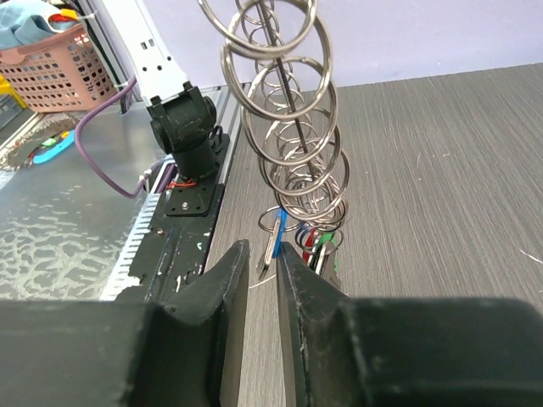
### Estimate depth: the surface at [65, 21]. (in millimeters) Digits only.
717

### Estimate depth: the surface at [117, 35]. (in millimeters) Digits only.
403

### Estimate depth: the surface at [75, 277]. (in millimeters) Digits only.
451

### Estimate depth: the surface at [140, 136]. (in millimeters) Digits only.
685

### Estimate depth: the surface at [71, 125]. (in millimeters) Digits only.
767

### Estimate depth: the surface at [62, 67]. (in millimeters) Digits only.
726

